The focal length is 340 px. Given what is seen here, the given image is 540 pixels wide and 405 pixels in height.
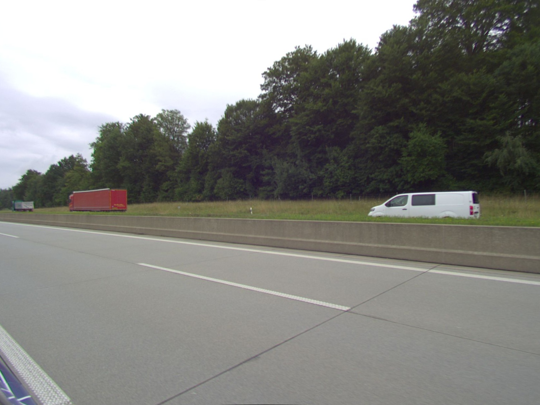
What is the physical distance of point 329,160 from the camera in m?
47.3

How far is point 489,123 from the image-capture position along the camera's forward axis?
32.4 m

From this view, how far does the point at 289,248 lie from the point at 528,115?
3448 cm

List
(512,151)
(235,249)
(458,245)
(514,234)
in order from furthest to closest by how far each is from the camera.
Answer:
1. (512,151)
2. (235,249)
3. (458,245)
4. (514,234)

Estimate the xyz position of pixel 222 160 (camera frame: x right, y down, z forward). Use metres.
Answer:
(-9.24, -7.92, 64.75)

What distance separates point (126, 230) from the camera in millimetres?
19624

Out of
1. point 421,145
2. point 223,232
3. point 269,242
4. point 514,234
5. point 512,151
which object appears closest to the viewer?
point 514,234

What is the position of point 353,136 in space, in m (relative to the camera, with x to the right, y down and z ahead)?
(11.04, -8.47, 44.58)

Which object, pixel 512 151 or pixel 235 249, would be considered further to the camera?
pixel 512 151

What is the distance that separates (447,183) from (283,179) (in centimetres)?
2197

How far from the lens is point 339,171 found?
1789 inches

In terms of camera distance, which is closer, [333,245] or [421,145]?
[333,245]

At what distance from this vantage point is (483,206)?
14.8 meters

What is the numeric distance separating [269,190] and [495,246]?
49.1 m

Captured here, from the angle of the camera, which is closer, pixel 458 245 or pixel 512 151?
pixel 458 245

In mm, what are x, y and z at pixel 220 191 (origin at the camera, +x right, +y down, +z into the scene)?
(-9594, -1999, 64514)

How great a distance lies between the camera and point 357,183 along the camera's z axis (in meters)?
45.5

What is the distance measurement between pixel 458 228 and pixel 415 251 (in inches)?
46.5

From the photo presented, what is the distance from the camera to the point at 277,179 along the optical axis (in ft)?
167

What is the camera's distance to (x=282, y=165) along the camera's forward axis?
5430 centimetres

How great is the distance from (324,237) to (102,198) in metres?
47.5

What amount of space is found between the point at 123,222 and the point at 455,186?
33.4 meters

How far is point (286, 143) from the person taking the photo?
58.7 metres
